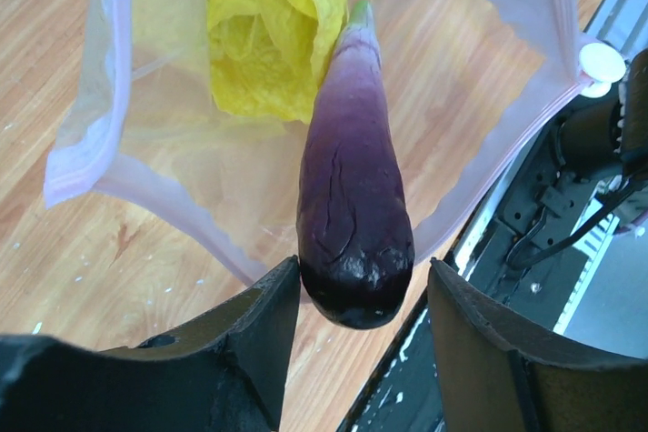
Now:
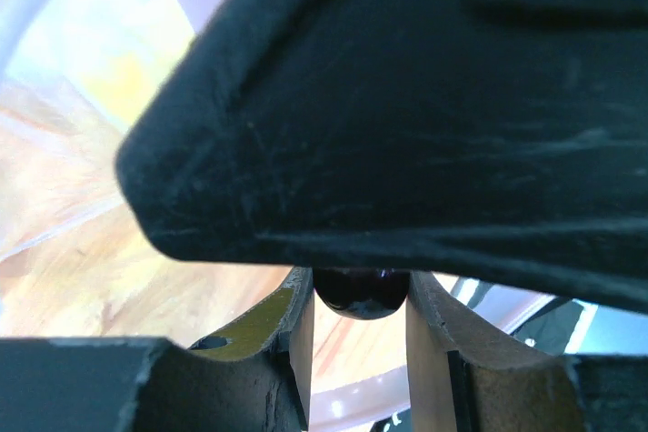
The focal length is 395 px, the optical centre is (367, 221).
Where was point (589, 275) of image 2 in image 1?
moved
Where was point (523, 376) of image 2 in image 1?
on the gripper
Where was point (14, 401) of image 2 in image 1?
on the gripper
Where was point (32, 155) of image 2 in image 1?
[53, 75]
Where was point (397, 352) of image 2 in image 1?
hidden
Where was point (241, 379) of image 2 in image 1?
on the gripper
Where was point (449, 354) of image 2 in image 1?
on the gripper
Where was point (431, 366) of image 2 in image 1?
on the gripper
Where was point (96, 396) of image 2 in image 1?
on the gripper
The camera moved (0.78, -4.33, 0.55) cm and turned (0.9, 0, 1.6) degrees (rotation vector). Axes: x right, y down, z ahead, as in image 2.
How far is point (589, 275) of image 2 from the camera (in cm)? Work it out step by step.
Same point in image 1: it moved, so can't triangulate
Estimated depth ~ 3.5 cm
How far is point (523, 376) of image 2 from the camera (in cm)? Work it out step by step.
Same point in image 1: it moves with the camera, so can't triangulate
Estimated depth ~ 4.3 cm
